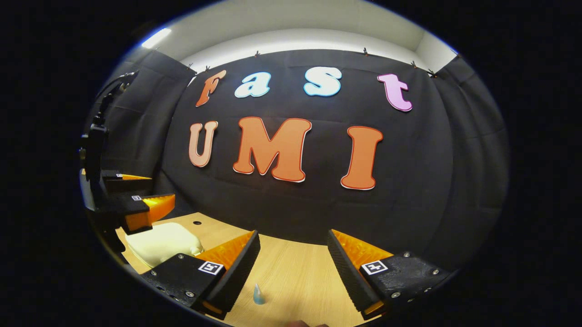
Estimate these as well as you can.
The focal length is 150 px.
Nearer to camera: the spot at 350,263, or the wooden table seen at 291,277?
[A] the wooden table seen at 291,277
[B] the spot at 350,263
[B]

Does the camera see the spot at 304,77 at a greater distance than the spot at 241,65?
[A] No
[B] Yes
[A]

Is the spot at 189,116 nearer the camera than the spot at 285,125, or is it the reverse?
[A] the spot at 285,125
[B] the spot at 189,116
[A]

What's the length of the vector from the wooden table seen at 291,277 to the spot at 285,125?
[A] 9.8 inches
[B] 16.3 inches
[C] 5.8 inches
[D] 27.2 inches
[D]

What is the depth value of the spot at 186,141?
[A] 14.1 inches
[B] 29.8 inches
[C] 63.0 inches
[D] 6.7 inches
[B]

